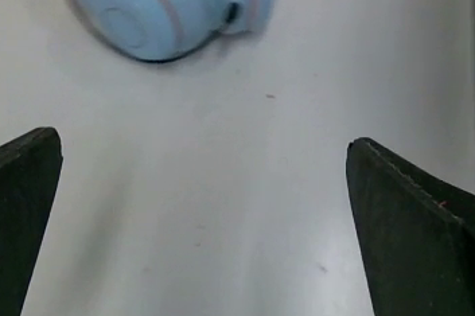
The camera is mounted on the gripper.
Operator: Is the headphones at (x=158, y=2) on the left or right of the gripper as seen in the photo?
Robot: left
Operator: How far must you still advance to be level with the headphones at (x=158, y=2) (centimeters)? Roughly is fine. Write numbers in words.
Robot: seventeen centimetres
